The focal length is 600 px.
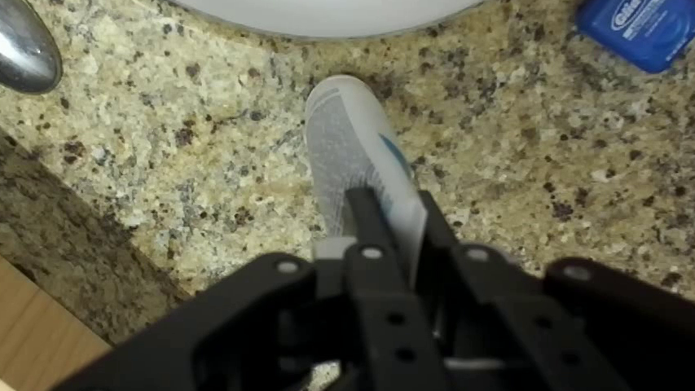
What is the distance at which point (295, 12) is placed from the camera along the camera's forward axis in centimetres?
31.1

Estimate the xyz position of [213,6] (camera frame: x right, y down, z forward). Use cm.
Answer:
(-7.2, -10.1, 31.0)

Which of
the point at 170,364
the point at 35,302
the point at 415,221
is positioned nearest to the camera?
the point at 170,364

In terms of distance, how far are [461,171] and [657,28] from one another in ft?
0.387

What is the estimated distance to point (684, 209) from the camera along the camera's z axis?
363 mm

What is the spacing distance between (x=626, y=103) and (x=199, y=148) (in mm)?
236

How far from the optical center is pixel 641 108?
0.335 meters

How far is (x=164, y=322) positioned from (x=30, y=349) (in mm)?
200

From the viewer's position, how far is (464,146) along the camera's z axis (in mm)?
344

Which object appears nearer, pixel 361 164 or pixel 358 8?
pixel 361 164

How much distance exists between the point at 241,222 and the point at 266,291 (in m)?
0.259

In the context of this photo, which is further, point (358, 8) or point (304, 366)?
point (358, 8)

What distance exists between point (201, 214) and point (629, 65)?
25.2cm

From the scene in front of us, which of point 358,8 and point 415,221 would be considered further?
point 358,8

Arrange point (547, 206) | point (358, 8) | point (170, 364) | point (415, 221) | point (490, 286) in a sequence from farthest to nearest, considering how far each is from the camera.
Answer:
point (547, 206) > point (358, 8) > point (415, 221) > point (490, 286) > point (170, 364)

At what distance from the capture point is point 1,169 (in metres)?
0.313

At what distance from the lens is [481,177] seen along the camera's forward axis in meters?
0.353

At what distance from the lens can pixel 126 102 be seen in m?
0.329

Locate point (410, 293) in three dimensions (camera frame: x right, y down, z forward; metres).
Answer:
(0.011, 0.017, 0.109)

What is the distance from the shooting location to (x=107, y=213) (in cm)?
35.9

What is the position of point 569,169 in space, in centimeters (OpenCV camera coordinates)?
(12.4, -1.5, 35.1)

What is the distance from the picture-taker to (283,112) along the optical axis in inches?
13.14

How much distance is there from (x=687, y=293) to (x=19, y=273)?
0.382 m
